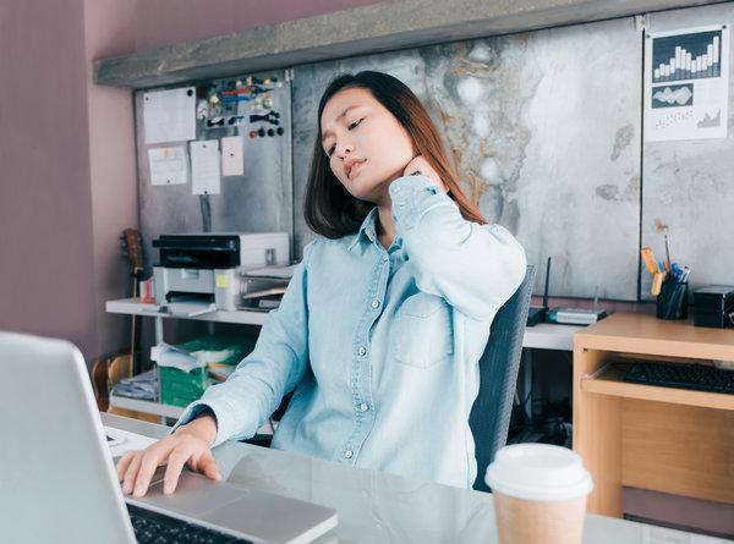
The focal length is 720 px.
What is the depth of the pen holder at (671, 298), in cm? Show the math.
Edges: (670, 280), (670, 320)
Actual size ≈ 11.8 cm
Size in the image = 320 − 280 = 40 px
Distance from the camera = focal length × actual size ÷ size in the image = 720 × 11.8 ÷ 40 = 212.4 cm
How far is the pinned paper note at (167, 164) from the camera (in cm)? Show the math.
Edges: (167, 146), (167, 185)
Actual size ≈ 18.6 cm
Size in the image = 185 − 146 = 39 px
Distance from the camera = focal length × actual size ÷ size in the image = 720 × 18.6 ÷ 39 = 343.4 cm
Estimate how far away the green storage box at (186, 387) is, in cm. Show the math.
Edges: (158, 384), (208, 384)
Actual size ≈ 19.4 cm
Size in the image = 208 − 158 = 50 px
Distance from the camera = focal length × actual size ÷ size in the image = 720 × 19.4 ÷ 50 = 279.4 cm
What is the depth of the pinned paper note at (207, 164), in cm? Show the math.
Edges: (204, 140), (207, 194)
Actual size ≈ 24.6 cm
Size in the image = √((207 − 204)² + (194 − 140)²) = 54 px
Distance from the camera = focal length × actual size ÷ size in the image = 720 × 24.6 ÷ 54 = 328.0 cm
